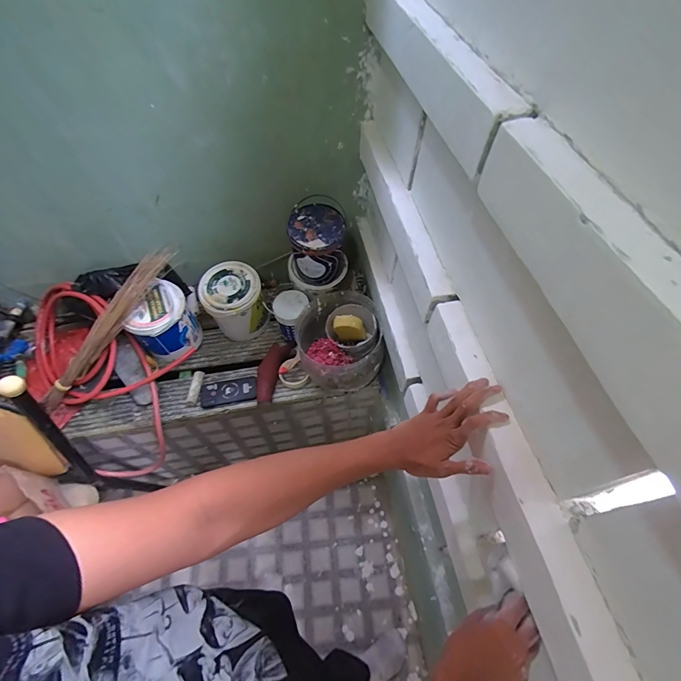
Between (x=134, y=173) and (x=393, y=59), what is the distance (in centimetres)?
71.8

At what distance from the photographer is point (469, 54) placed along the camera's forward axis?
43.3 centimetres

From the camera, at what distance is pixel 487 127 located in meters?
0.371

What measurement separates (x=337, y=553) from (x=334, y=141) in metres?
1.353

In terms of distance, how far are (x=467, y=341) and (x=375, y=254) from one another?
22.55 inches

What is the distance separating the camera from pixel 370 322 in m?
1.041

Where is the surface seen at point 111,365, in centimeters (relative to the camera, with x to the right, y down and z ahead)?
(-65.1, 7.1, 102.4)

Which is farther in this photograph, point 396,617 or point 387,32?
point 396,617

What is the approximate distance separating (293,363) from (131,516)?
2.650ft

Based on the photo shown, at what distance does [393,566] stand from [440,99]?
4.625ft

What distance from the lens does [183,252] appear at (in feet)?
3.813

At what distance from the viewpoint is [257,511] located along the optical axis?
0.375 m

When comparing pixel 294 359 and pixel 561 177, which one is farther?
pixel 294 359

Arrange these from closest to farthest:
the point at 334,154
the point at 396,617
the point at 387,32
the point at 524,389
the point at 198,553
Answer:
1. the point at 198,553
2. the point at 524,389
3. the point at 387,32
4. the point at 334,154
5. the point at 396,617

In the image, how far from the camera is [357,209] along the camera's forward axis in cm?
109.2

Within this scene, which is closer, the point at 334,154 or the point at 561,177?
the point at 561,177

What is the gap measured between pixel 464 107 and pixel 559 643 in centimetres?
60.1

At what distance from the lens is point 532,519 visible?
40.4 cm

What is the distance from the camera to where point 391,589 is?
1268mm

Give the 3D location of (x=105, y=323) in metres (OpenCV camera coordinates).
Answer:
(-0.617, -0.046, 0.945)

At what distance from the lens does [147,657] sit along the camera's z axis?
0.990 ft

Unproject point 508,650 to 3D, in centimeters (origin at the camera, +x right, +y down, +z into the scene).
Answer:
(19.1, 35.1, 40.8)

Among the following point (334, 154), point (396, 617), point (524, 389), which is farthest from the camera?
point (396, 617)
